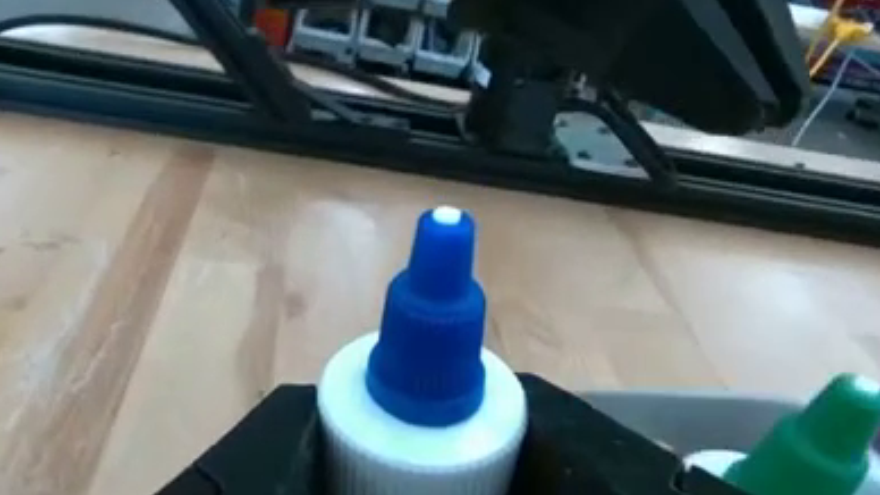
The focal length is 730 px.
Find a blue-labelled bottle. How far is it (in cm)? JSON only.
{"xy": [420, 393], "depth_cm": 8.7}
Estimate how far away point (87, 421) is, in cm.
23.0
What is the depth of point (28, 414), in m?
0.229
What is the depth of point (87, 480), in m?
0.211
